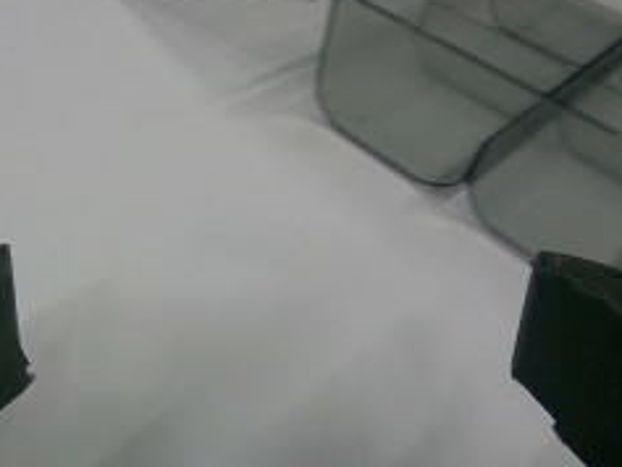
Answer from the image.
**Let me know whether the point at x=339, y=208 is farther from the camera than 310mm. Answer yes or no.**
No

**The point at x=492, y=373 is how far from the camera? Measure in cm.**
Approximately 14.7cm

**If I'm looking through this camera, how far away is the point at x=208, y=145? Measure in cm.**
Approximately 18.3cm

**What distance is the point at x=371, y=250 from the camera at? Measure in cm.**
Approximately 16.7cm

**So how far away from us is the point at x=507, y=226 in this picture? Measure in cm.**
Approximately 17.8cm

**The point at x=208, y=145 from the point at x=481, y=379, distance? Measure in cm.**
Approximately 10.5cm

